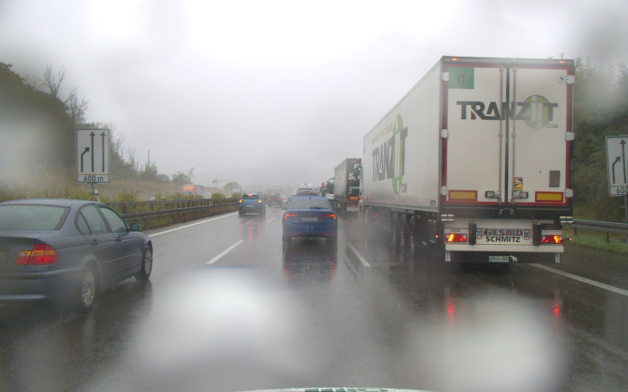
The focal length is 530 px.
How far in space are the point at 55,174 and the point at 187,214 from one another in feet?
42.0

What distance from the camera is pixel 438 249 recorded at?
1009 cm

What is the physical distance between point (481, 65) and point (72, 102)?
52.0 feet

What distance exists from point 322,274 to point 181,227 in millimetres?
10715

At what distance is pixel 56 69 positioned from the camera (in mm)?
19482

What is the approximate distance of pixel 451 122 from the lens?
10.1m

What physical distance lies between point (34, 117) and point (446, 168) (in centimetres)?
1605

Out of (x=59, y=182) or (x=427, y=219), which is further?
(x=59, y=182)

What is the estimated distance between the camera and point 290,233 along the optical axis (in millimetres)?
15636

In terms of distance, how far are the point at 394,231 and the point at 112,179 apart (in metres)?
14.0

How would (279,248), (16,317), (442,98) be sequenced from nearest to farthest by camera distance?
1. (16,317)
2. (442,98)
3. (279,248)

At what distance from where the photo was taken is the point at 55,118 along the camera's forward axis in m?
19.7

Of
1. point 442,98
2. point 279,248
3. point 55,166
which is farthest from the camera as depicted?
point 55,166

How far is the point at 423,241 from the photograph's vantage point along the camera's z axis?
33.2 feet

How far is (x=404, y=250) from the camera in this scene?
33.4 feet

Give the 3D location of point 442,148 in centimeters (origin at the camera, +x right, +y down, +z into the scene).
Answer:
(236, -81, 1010)

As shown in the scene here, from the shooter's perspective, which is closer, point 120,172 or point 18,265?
point 18,265

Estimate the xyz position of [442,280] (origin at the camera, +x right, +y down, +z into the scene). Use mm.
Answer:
(2345, 1601, 10067)

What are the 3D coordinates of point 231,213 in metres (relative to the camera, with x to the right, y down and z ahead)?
(-6.87, 1.54, 41.30)

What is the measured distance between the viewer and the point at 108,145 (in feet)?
66.8

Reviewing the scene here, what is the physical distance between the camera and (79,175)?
20211 millimetres

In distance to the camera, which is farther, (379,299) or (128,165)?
(128,165)

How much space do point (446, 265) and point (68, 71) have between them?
16.2 m
